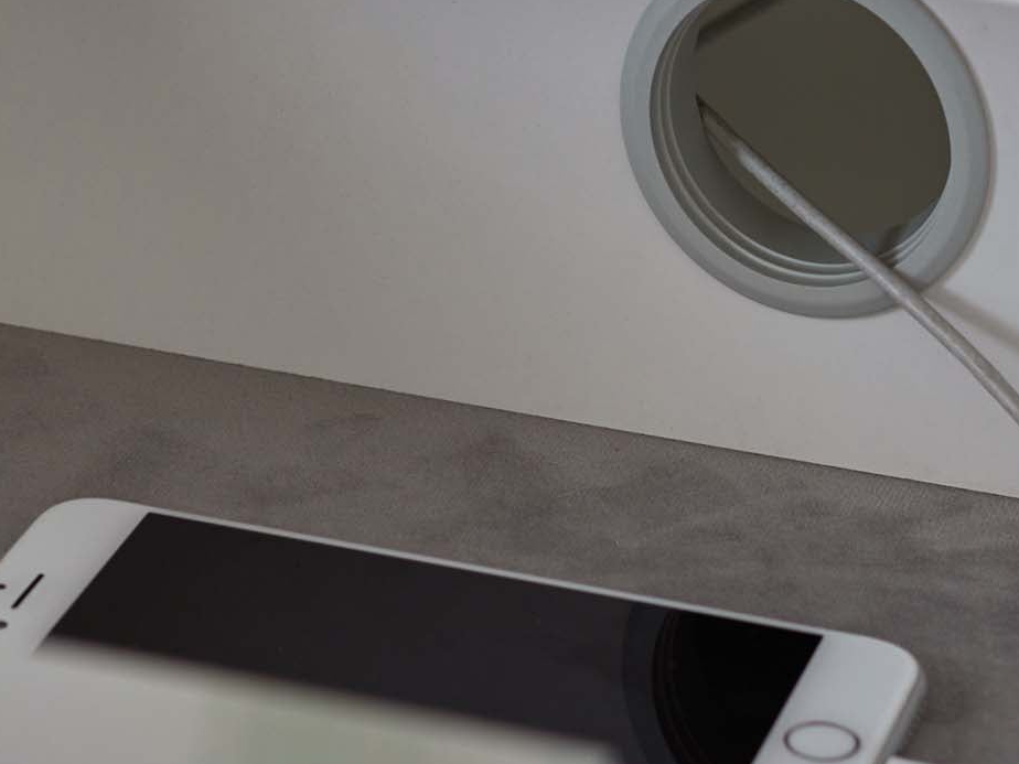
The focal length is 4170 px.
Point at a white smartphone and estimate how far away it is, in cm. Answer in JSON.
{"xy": [464, 647], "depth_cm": 60.7}
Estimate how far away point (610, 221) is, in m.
0.666
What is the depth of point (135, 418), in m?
0.678
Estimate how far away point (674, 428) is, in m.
0.675
